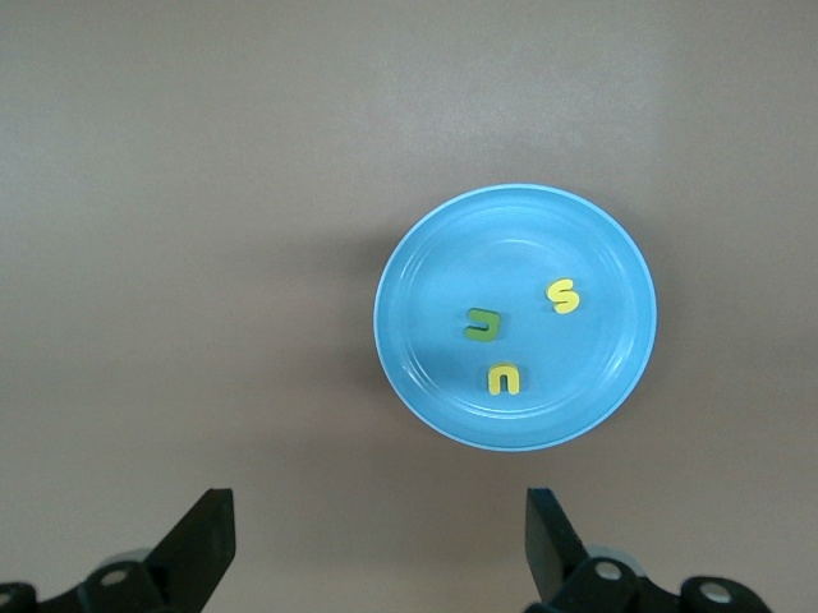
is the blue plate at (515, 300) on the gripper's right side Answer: yes
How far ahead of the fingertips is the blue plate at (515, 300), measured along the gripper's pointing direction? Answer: 20.9 cm
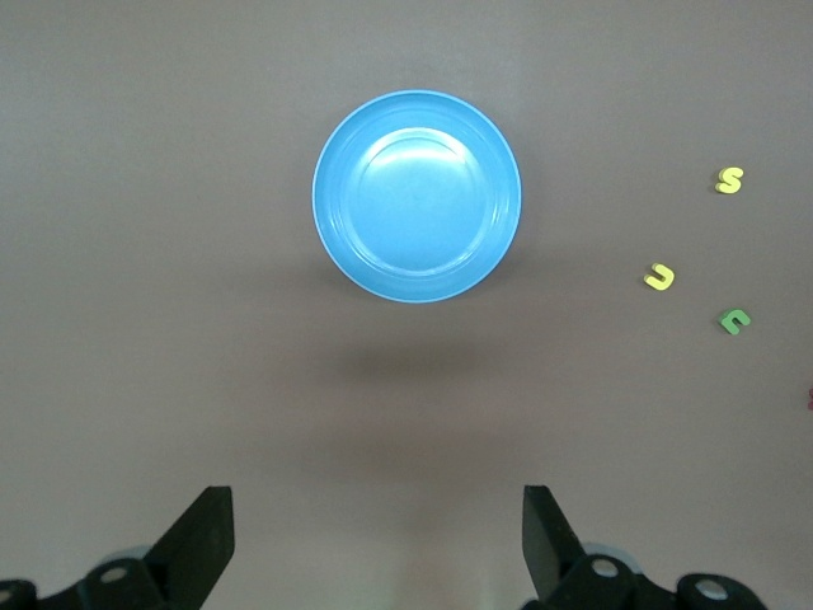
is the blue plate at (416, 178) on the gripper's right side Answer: yes
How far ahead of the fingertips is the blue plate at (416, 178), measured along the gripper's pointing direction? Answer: 33.2 cm
